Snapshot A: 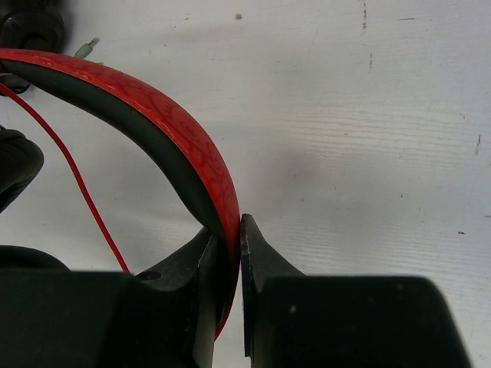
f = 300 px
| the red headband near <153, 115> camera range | 10.1 centimeters |
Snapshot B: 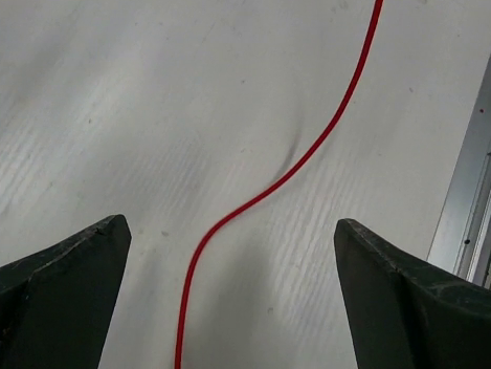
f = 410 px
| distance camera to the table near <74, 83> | 22.2 centimeters |
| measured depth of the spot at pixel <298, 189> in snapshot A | 27.7 centimeters |
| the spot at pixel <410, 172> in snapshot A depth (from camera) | 24.2 centimeters |
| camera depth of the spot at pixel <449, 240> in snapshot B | 23.0 centimeters |
